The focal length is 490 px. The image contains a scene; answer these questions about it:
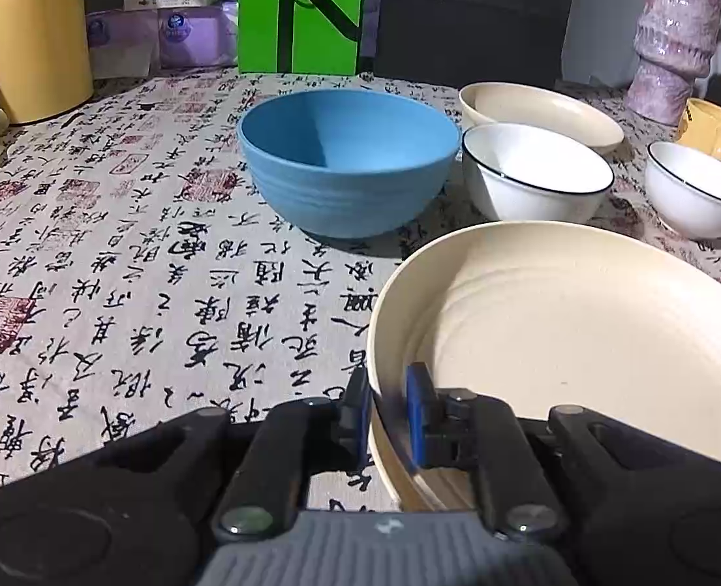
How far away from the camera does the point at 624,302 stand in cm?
23.0

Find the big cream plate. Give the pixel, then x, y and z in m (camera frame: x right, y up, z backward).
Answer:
(590, 339), at (0.110, -0.024, -0.216)

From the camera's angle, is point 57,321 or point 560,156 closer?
point 57,321

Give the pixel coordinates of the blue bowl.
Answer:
(345, 156)

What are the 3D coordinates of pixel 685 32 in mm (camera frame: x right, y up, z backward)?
(488, 387, -534)

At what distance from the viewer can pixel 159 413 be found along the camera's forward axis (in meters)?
0.221

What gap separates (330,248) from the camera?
0.332 meters

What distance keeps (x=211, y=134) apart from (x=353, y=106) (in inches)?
6.96

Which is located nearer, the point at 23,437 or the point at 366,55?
the point at 23,437

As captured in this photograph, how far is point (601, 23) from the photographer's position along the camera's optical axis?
4.816 ft

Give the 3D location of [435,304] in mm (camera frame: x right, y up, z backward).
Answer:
(33, -5, -215)

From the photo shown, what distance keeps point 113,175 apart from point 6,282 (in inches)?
6.09

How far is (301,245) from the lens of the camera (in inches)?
13.09

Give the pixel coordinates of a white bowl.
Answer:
(537, 179)

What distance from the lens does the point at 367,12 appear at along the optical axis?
65.5cm

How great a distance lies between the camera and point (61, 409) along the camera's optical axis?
0.700 ft

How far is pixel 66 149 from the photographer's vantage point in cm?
43.2

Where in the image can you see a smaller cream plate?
(541, 114)

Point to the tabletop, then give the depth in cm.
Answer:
[87,267], 30.0 cm

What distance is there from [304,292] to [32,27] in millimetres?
505

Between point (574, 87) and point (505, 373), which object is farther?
point (574, 87)

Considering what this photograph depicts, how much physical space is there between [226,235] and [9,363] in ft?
0.579
